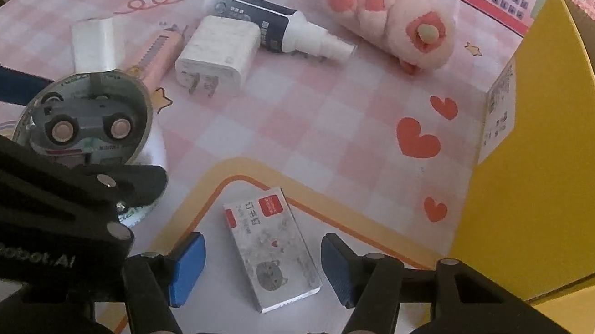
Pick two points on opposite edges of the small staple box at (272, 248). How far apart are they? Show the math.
Real span ≈ 3.0 cm
Edge pixels: (241, 260), (302, 238)
Apparent span = √((302 − 241)² + (260 − 238)²) = 65 px
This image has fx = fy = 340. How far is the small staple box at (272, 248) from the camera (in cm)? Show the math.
Depth = focal length × real span / apparent span = 340 × 3.0 / 65 = 15.7 cm
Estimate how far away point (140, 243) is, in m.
0.165
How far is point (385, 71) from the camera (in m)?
0.244
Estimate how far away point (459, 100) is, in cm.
23.5
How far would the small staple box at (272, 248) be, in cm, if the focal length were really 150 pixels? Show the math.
Depth = focal length × real span / apparent span = 150 × 3.0 / 65 = 6.9 cm
